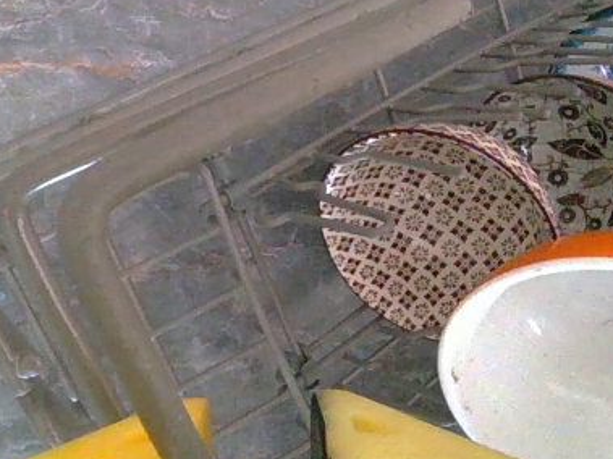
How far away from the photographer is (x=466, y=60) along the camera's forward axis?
0.415 metres

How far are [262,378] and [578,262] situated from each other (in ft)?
0.689

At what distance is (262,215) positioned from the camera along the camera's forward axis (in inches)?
13.68

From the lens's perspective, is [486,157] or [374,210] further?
[374,210]

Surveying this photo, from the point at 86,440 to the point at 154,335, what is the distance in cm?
24.9

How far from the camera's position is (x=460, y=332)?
0.224 metres

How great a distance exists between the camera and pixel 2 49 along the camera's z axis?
27.1 centimetres

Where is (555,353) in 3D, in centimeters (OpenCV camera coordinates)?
(9.2, 4.6, 24.4)

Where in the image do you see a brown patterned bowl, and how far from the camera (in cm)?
(426, 227), 32.3 cm

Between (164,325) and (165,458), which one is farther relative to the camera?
(164,325)

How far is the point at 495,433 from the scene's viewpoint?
0.240m

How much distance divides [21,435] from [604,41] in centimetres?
39.8

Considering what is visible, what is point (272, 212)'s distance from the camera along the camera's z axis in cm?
35.4

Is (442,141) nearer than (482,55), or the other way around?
(442,141)

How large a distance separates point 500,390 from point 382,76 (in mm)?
214

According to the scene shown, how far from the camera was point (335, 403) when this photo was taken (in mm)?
88

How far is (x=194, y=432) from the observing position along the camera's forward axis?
0.072 metres

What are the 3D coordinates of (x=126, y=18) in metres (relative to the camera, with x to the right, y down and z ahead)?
(-0.088, -0.103, 0.301)

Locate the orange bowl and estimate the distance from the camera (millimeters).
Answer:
(612,385), 240 millimeters
